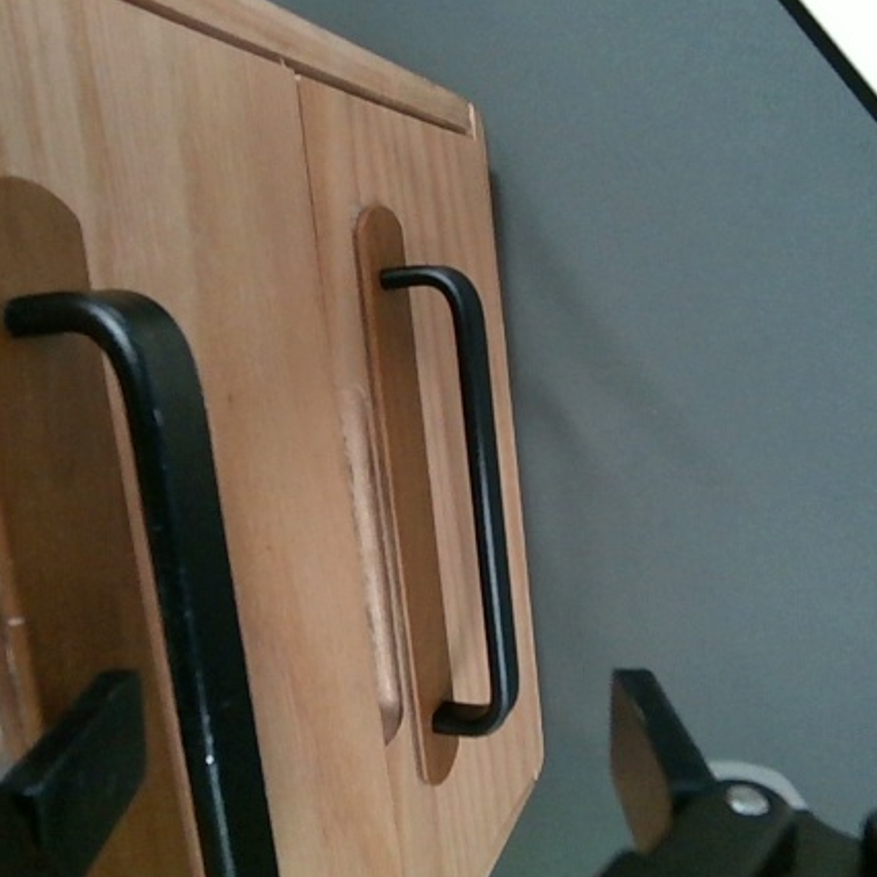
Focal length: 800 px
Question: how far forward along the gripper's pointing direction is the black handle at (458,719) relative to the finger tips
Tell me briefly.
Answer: Looks like 12.6 cm.

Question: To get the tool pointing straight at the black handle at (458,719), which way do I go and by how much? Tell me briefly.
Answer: 2.3 cm right and 7.7 cm down, then it's aligned.

